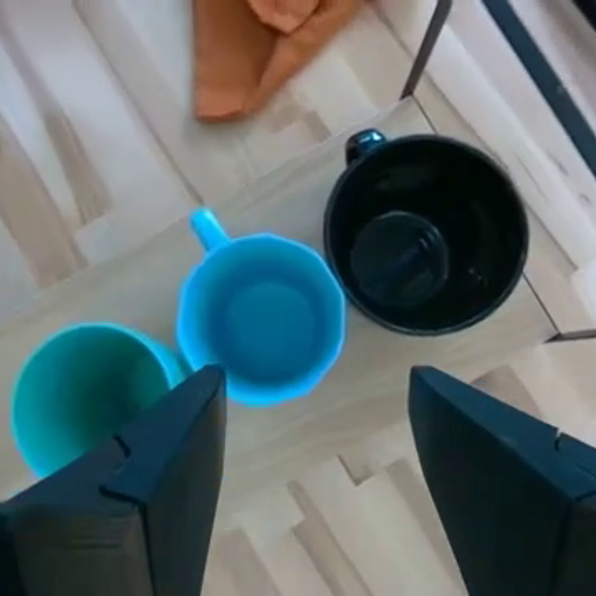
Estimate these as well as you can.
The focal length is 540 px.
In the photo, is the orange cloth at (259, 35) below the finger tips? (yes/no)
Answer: no
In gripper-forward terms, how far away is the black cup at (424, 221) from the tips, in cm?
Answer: 27.0 cm
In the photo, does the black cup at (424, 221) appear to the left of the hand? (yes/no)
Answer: no
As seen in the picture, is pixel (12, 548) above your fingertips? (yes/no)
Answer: no
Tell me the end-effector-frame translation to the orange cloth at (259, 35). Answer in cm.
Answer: left: 3.0 cm, up: 10.4 cm and forward: 39.7 cm
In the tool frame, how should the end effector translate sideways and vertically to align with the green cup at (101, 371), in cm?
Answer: left: 11.3 cm and down: 9.0 cm
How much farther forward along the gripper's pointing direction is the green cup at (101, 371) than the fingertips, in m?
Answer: 0.174 m
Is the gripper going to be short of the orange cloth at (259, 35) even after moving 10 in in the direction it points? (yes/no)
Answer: yes
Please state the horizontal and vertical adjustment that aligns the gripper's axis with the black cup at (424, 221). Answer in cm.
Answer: right: 8.7 cm and down: 2.4 cm
